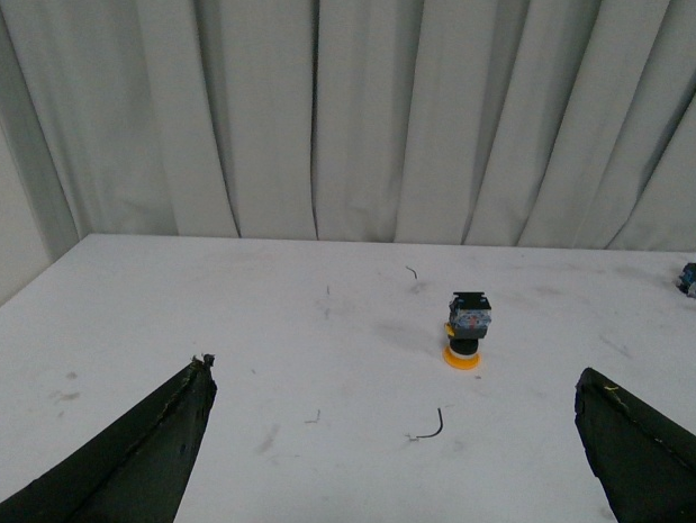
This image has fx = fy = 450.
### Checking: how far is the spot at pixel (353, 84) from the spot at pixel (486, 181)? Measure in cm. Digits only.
22.9

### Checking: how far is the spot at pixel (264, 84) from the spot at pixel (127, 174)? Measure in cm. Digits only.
25.2

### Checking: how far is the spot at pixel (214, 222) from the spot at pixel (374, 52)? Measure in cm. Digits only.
33.5

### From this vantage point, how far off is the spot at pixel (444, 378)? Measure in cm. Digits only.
45.6

